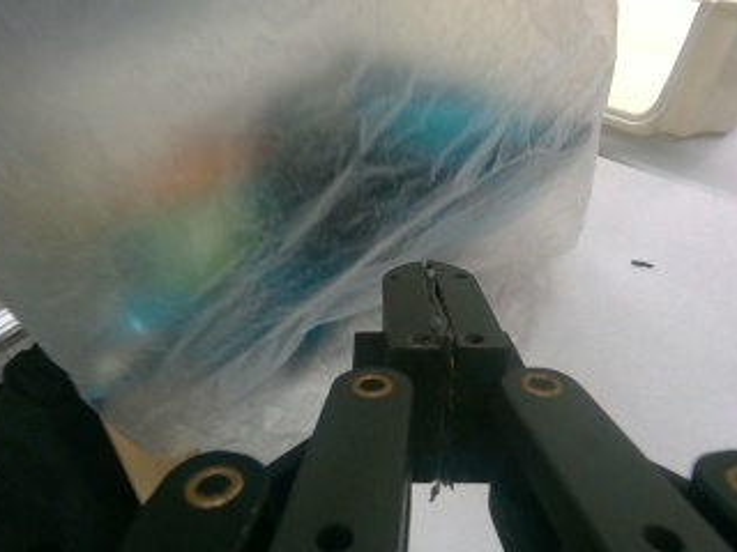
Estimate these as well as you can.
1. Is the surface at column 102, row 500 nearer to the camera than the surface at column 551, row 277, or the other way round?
surface at column 551, row 277
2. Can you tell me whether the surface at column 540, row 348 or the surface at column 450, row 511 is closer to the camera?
surface at column 450, row 511
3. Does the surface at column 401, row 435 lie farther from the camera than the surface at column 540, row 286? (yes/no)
no
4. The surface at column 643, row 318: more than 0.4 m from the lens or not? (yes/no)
no
